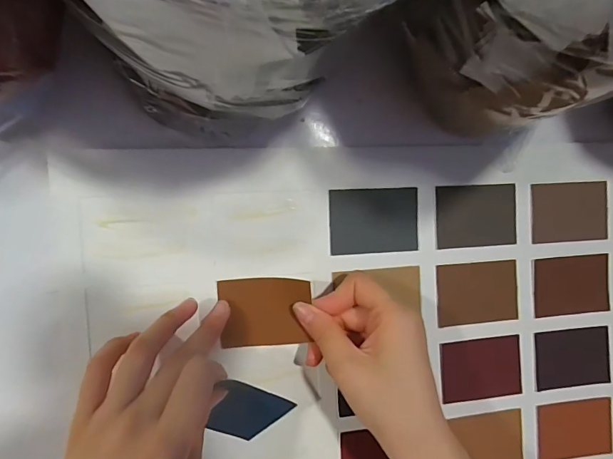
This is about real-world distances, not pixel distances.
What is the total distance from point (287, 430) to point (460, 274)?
17.4 centimetres

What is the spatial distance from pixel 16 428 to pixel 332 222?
24.5 centimetres

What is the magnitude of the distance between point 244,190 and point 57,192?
0.12m

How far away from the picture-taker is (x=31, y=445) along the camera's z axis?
254mm

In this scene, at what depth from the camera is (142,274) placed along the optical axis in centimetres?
26.4

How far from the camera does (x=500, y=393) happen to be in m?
0.32

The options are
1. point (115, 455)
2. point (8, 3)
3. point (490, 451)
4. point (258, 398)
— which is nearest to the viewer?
point (8, 3)

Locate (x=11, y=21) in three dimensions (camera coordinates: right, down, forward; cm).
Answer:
(-13.3, -9.4, 18.0)

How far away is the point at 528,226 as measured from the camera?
1.041 ft

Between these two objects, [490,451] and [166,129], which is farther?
[490,451]

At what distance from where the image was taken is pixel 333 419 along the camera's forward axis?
0.29m

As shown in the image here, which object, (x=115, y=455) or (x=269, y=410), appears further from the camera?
(x=269, y=410)

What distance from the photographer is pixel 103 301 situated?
260mm

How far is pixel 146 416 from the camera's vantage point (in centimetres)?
20.9

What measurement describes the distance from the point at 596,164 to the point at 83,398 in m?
0.40

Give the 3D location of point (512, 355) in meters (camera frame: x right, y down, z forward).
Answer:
(0.165, 0.101, 0.320)

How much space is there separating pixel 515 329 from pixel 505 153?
0.14 metres

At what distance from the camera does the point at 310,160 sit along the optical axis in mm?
285

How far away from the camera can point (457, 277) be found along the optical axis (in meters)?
0.31

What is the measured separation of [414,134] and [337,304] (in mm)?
136

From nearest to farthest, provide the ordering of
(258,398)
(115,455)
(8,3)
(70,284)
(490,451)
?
(8,3) < (115,455) < (70,284) < (258,398) < (490,451)

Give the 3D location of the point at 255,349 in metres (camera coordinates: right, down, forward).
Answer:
(-0.036, 0.086, 0.285)
